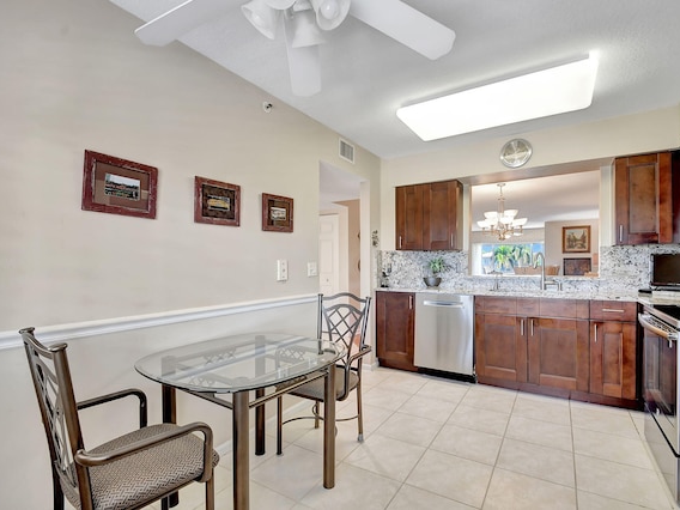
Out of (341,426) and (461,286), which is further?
(461,286)

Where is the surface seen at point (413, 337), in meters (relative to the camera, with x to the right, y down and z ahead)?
(0.79, 0.88, 3.63)

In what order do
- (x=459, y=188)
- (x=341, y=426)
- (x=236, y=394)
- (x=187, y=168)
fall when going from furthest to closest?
(x=459, y=188) > (x=341, y=426) > (x=187, y=168) > (x=236, y=394)

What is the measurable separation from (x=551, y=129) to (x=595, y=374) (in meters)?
2.22

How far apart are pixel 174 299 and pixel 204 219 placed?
50 cm

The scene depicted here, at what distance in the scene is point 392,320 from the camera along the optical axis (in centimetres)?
380

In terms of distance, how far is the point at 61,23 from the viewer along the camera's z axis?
1.52 meters

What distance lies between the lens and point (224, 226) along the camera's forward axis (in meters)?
2.23

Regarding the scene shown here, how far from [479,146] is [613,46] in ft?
5.26

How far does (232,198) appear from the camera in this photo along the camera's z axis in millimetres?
2260

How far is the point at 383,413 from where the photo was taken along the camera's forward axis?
8.87 feet

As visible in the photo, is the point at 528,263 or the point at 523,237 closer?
the point at 528,263

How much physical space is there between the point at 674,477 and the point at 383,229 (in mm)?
3131

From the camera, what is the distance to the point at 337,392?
2.10 metres

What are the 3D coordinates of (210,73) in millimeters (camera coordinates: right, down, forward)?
(-804, -1127, 2145)

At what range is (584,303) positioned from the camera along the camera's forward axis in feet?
9.17

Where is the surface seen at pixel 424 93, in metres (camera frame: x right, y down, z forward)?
(0.64, -1.21, 2.54)

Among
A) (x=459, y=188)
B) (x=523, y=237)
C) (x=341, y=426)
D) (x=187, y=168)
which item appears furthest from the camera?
(x=523, y=237)

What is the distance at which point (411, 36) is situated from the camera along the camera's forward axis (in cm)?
148

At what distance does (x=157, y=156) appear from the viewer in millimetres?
1863

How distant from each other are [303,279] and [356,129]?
1515 millimetres

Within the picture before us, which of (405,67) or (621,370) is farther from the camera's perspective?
(621,370)

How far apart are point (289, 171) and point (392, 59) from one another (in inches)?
43.6
